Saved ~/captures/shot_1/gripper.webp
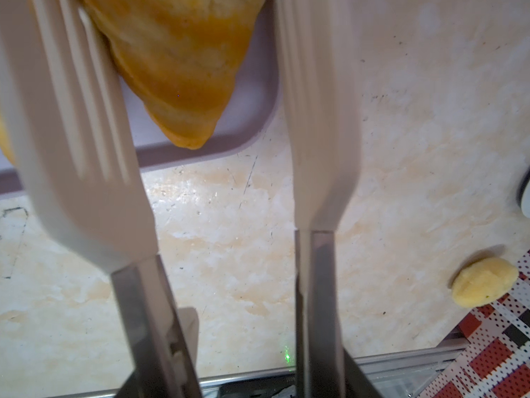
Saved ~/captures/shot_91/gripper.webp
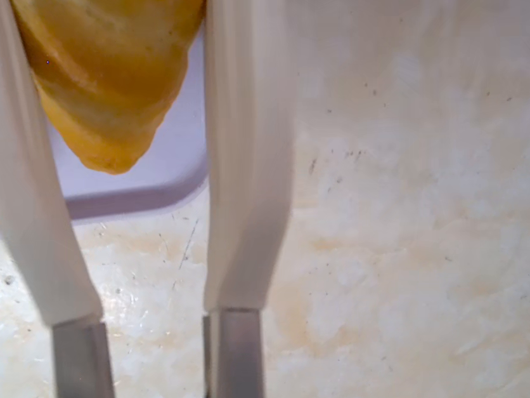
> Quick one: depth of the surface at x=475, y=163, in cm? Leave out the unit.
25.2
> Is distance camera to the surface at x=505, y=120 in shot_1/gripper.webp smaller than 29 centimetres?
yes
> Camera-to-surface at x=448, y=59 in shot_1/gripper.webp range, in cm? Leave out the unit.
15.4
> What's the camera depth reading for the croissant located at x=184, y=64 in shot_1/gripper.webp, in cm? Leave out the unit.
8.2
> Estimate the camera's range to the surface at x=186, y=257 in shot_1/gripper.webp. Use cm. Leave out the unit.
17.1
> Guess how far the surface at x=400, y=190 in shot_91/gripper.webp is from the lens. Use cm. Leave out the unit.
24.1
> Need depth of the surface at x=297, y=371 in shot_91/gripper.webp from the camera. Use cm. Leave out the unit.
25.2
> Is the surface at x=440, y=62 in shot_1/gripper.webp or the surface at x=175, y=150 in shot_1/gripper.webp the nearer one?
surface at x=175, y=150 in shot_1/gripper.webp
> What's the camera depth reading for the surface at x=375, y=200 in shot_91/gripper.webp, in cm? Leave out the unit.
23.8
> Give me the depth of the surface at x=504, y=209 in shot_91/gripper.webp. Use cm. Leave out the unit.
26.7
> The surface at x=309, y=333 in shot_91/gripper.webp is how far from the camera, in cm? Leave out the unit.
24.7
